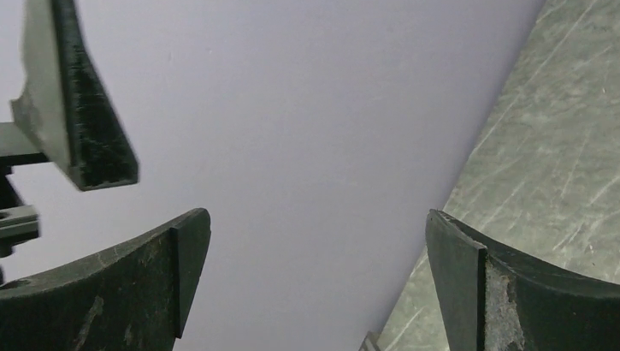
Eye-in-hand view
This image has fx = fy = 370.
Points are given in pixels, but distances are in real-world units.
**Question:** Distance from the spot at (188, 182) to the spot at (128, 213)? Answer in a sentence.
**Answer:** The spot at (188, 182) lies at a distance from the spot at (128, 213) of about 3.5 inches.

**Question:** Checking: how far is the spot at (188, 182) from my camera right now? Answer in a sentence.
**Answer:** The spot at (188, 182) appears at a camera distance of 20.6 inches.

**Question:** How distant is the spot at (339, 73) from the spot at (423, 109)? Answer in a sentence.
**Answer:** A straight line from the spot at (423, 109) to the spot at (339, 73) would be 5.7 inches long.

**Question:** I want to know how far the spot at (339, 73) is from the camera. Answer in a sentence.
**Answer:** From where the picture was taken, the spot at (339, 73) is about 21.2 inches away.

